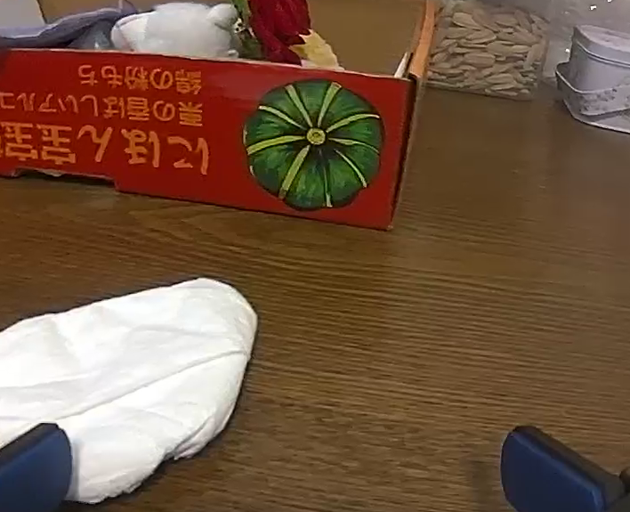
depth reading for the point at <438, 466>: 17.6 cm
the point at <0, 419> vs the point at <354, 134> nearer camera: the point at <0, 419>
the point at <334, 219> depth: 28.5 cm
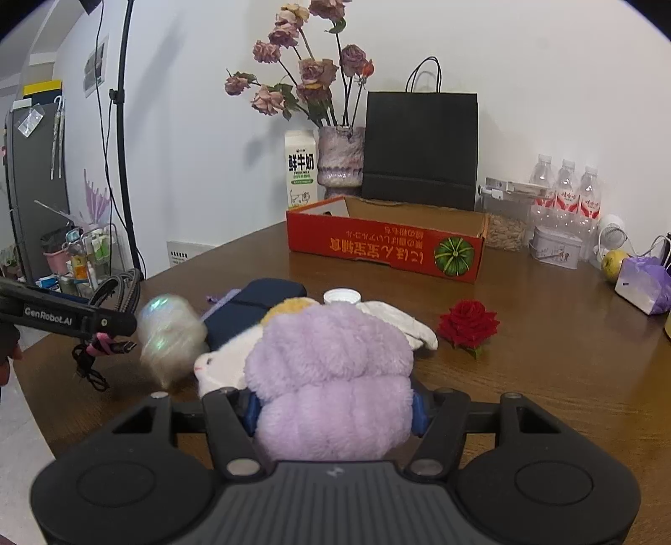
depth reading for the point at <203, 447>: 17.8 cm
the point at <291, 144> vs the point at <148, 212> nearer camera: the point at <291, 144>
the point at <136, 207> depth: 126.7 cm
